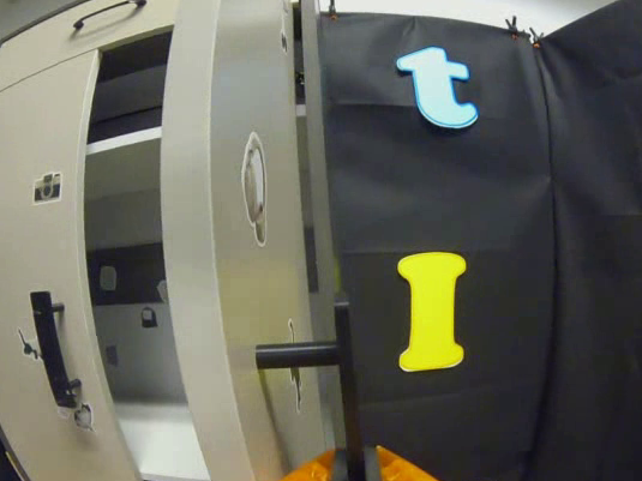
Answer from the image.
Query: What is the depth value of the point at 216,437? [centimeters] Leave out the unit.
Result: 10.9
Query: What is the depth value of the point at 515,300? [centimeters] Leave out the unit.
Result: 73.4
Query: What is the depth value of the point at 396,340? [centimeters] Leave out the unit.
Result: 71.5
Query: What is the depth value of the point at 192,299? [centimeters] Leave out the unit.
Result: 11.1
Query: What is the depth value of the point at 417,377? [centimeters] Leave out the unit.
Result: 71.0
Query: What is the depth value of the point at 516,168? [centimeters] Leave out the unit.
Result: 77.4
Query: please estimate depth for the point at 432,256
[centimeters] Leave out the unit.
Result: 72.7
